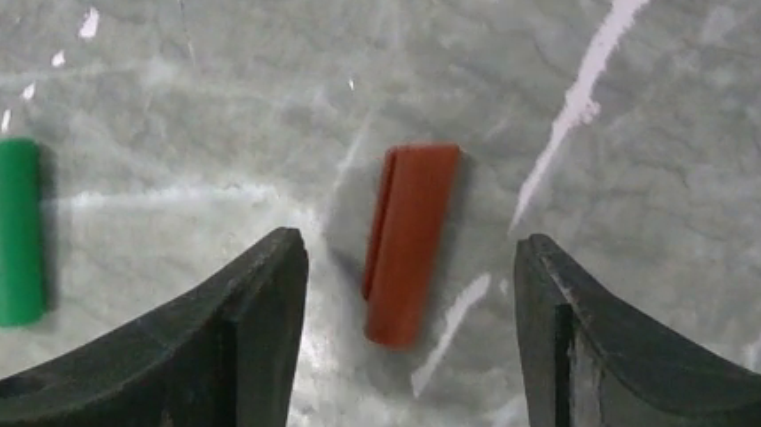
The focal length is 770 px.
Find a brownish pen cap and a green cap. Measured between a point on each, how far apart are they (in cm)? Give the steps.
Brownish pen cap: at (410, 243), depth ≈ 15.3 cm
Green cap: at (9, 231), depth ≈ 16.6 cm
Offset across the image ≈ 8.8 cm
Depth offset = 16.6 - 15.3 = 1.3 cm
Total distance = √(offset across the image² + depth offset²) = √(8.8² + 1.3²) = 8.9 cm
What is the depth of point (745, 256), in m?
0.148
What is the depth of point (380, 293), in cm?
15.5
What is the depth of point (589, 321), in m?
0.094
